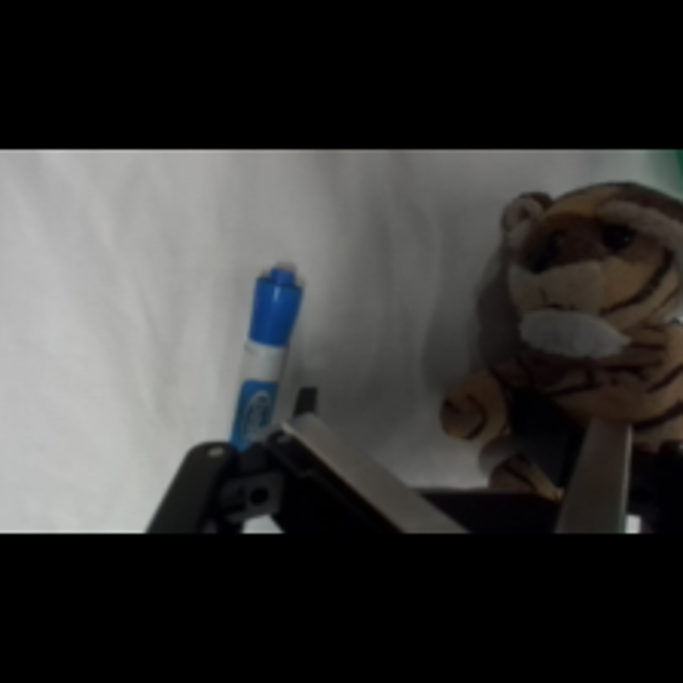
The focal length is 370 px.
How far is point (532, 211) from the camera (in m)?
0.134
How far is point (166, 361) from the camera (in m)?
0.157
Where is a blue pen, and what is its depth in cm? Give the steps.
Position in the image: (269, 355)
Opposite edges: (246, 356), (282, 363)
Apparent size = √((282 - 246)² + (363 - 356)²) = 37 px
Actual size ≈ 1.4 cm
Distance = focal length × actual size / apparent size = 370 × 1.4 / 37 = 14.0 cm
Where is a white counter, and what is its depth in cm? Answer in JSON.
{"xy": [123, 306], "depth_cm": 14.9}
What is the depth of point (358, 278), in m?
0.155
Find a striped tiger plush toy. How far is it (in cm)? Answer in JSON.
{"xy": [586, 343], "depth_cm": 11.6}
